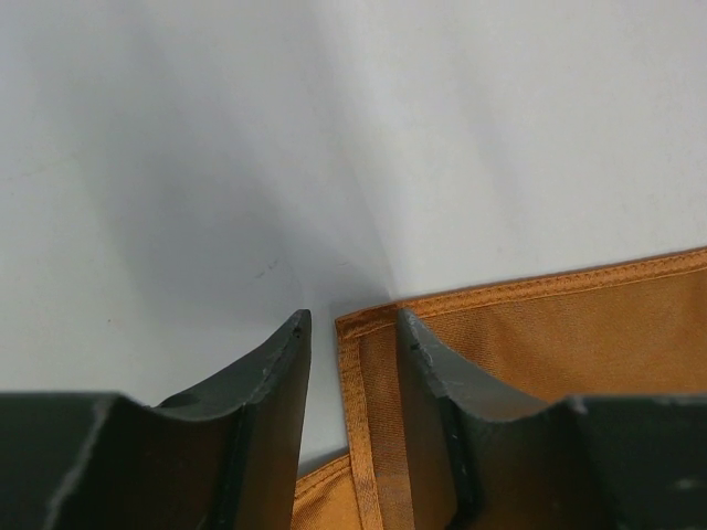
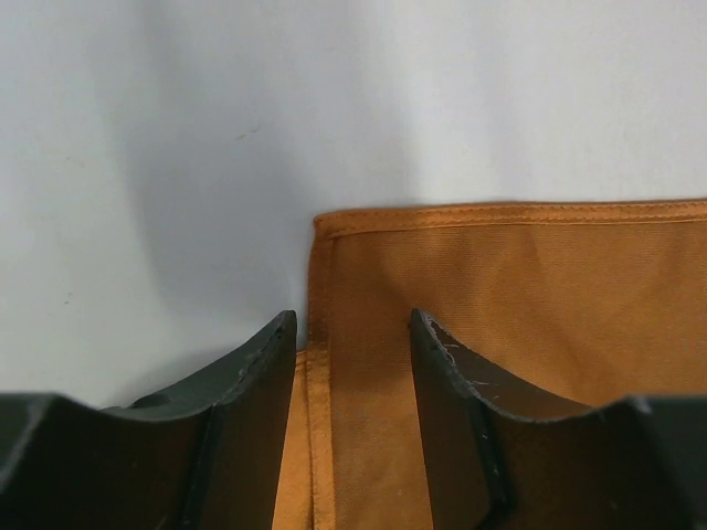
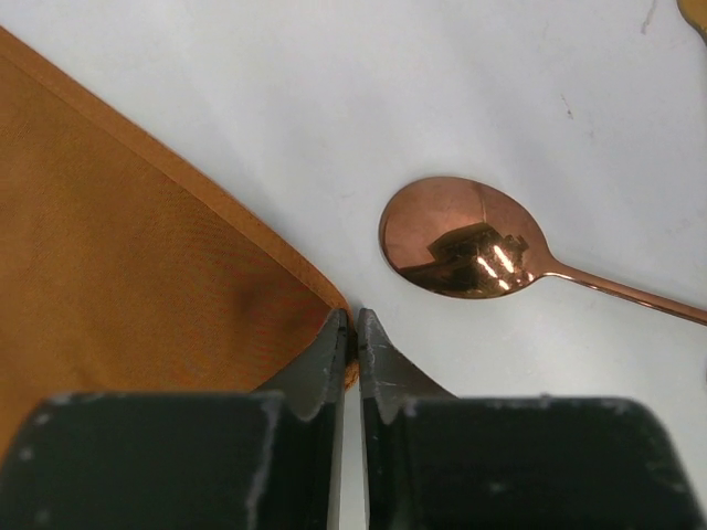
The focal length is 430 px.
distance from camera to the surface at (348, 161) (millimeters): 153
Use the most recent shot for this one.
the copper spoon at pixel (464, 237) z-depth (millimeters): 147
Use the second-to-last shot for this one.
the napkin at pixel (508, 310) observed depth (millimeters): 163
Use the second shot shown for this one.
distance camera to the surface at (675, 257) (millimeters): 169
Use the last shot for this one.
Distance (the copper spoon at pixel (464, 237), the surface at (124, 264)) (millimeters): 120
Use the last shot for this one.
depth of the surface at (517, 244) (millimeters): 148
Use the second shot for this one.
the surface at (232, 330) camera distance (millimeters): 150
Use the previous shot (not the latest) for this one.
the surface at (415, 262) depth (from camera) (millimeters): 154
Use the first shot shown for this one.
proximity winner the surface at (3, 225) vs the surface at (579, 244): surface at (3, 225)
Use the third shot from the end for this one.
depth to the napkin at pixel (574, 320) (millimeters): 166
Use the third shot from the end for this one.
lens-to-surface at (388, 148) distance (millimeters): 147
